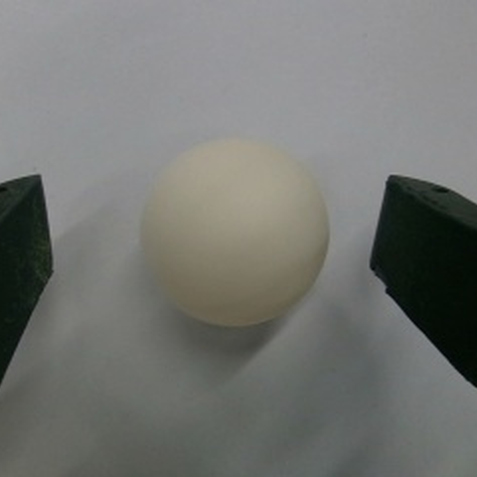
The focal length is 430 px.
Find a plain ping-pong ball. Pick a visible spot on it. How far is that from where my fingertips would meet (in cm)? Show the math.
Where the fingertips would meet: pixel (203, 220), depth: about 10.8 cm
Plain ping-pong ball: pixel (235, 213), depth: about 7.7 cm
Ahead = object depth - fingertip depth = 7.7 - 10.8 = -3.1 cm
Right of the fingertips: about 0.4 cm
Down from the fingertips: about 0.0 cm
Total distance = sqrt(ahead^2 + right^2 + down^2) = sqrt((-3.1)^2 + 0.4^2 + 0.0^2) = 3.1 cm
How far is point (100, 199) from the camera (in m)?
0.114
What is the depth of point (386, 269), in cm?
9.1
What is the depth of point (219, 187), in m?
0.078
